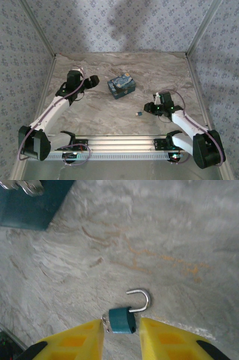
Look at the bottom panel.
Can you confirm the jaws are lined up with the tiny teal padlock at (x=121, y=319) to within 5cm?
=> Yes.
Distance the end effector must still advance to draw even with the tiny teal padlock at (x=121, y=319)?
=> In the gripper's forward direction, the gap from the tips to the tiny teal padlock at (x=121, y=319) measures 3.4cm.
